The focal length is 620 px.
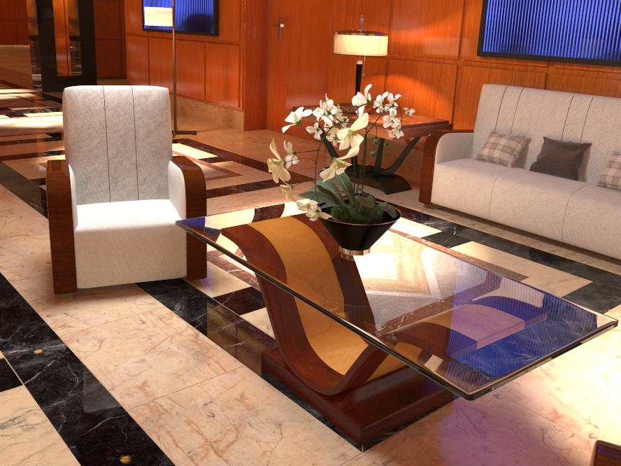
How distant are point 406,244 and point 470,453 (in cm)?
80

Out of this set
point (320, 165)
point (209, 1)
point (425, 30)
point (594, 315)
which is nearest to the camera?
point (594, 315)

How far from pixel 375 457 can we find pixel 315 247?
79 cm

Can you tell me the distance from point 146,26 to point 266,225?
24.1 feet

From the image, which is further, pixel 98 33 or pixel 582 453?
pixel 98 33

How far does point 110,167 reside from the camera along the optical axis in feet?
10.6

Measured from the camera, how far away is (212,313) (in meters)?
2.93

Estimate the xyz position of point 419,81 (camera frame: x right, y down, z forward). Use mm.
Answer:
(972, -1344, 5441)

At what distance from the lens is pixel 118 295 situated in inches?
120

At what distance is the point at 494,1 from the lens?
4.70 metres

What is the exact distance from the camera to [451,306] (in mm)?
1959

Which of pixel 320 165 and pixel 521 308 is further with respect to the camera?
pixel 320 165

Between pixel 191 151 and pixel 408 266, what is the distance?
453 cm

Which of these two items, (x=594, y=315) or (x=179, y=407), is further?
(x=179, y=407)

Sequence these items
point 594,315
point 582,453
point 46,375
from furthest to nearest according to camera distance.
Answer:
point 46,375
point 582,453
point 594,315

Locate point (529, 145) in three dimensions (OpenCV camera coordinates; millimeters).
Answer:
(1567, -628, 4419)

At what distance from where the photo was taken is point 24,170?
5.34 m

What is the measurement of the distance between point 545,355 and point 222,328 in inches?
59.2

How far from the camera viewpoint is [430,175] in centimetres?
462

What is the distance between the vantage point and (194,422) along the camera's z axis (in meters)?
2.15

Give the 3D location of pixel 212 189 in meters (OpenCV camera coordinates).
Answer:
(-0.79, -0.35, 4.99)

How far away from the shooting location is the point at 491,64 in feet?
16.1

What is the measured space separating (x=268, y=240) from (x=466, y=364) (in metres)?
1.05
